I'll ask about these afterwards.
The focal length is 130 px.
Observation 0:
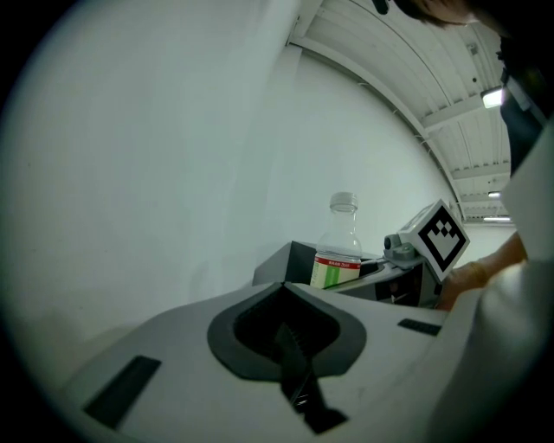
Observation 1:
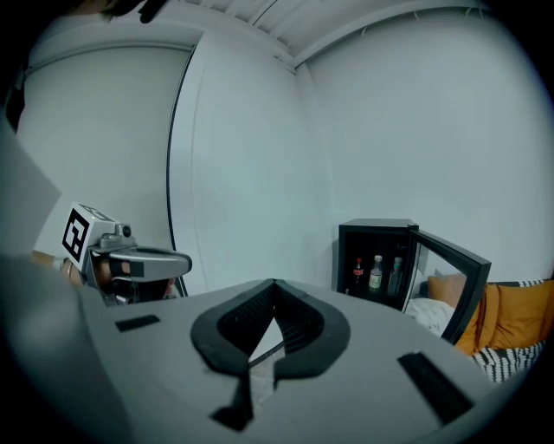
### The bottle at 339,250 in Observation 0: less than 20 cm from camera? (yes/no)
Yes.

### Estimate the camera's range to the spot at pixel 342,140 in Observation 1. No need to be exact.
About 88 cm.

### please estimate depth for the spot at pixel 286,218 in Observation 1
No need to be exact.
About 88 cm.

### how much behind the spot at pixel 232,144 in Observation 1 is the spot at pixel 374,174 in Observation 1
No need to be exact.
About 13 cm.

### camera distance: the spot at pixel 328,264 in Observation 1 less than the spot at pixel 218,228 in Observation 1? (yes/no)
No.

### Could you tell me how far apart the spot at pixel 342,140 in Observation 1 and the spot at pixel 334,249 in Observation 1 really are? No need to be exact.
About 88 cm.

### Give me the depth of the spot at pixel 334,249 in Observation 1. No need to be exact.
About 101 cm.

